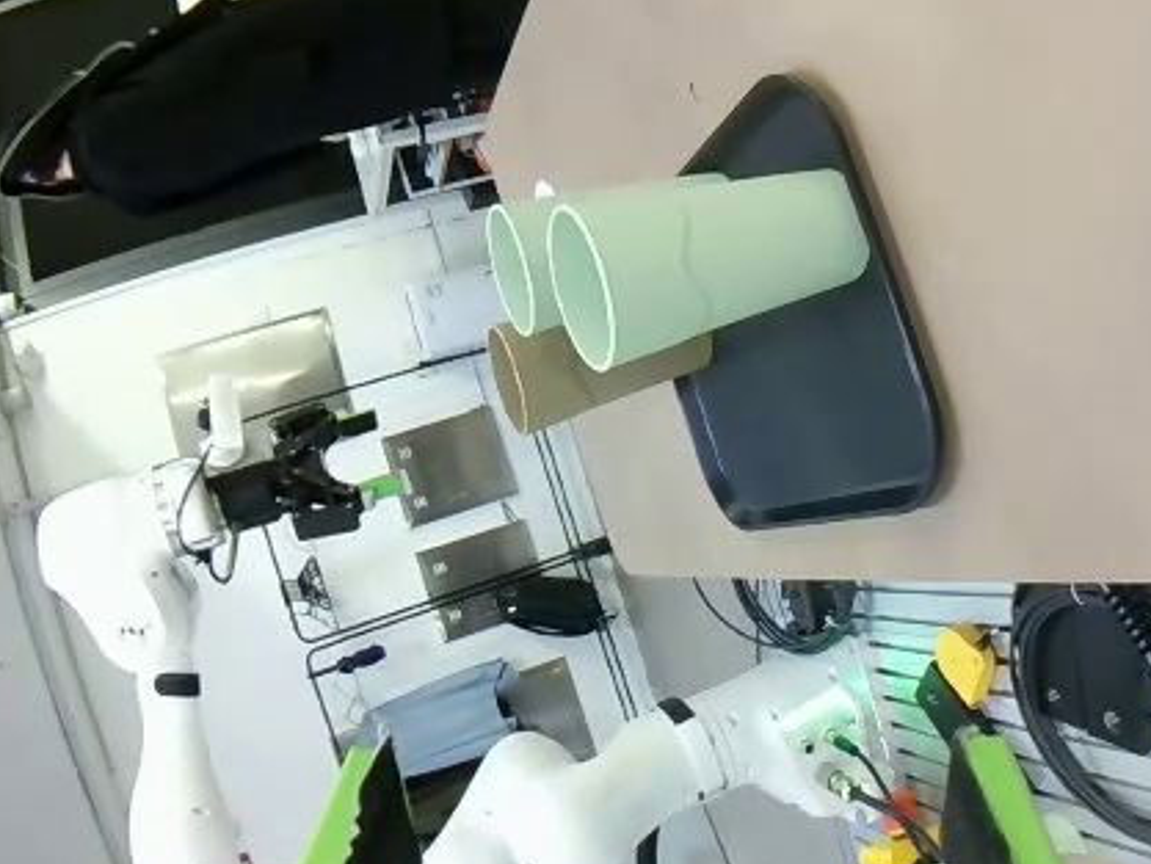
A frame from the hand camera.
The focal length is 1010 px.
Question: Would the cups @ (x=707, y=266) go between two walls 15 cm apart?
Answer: Yes.

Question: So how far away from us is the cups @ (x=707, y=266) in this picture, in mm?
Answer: 485 mm.

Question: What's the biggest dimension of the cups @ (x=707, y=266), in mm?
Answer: 168 mm.

